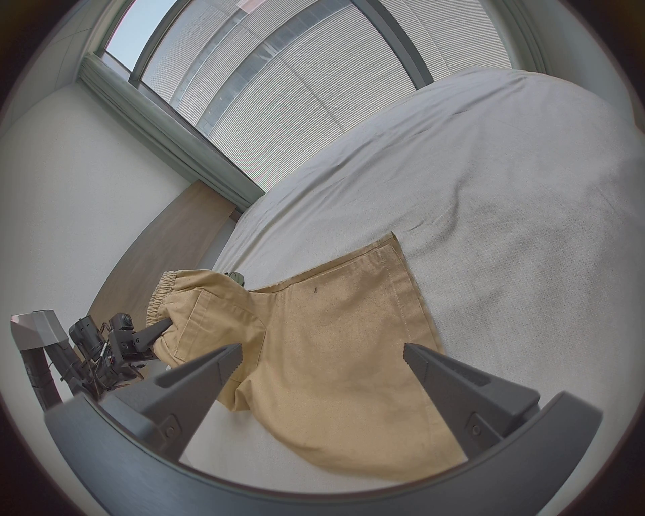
ok so the point at <351, 369> and the point at <439, 149>, which one is further away from the camera in this shot
Return JSON.
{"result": "point at <439, 149>"}
Of the point at <351, 215> and the point at <213, 187>, which sits deeper in the scene? Return JSON.
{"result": "point at <213, 187>"}
Distance from camera: which is greater, the point at <338, 325> or the point at <186, 120>? Return JSON.
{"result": "point at <186, 120>"}
How far is the point at <210, 140> from me, looking through this camera, in centimetres? Return JSON.
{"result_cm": 103.6}
How far is the point at <213, 187> from the point at <338, 325>, in centimetres? Return JSON.
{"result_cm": 144.5}
